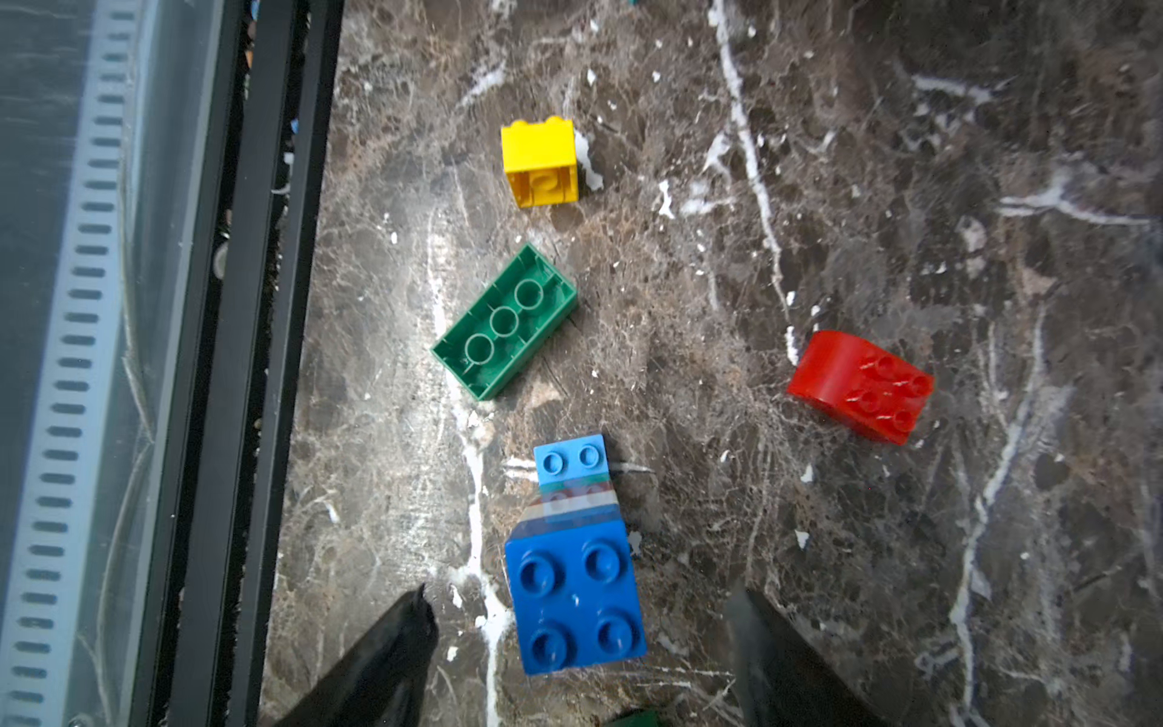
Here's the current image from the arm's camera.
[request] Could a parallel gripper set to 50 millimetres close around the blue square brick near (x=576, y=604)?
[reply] Yes.
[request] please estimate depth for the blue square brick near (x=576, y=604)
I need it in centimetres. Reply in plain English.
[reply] Measured from the camera, the blue square brick near (x=576, y=604) is 10.2 centimetres away.
